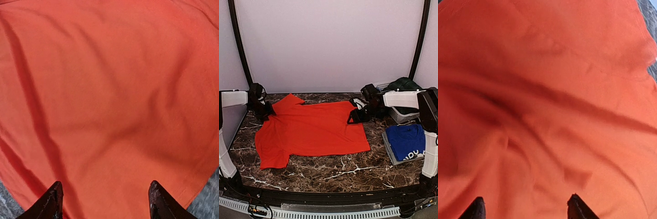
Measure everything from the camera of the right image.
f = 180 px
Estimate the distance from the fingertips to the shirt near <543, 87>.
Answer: 8.7 cm
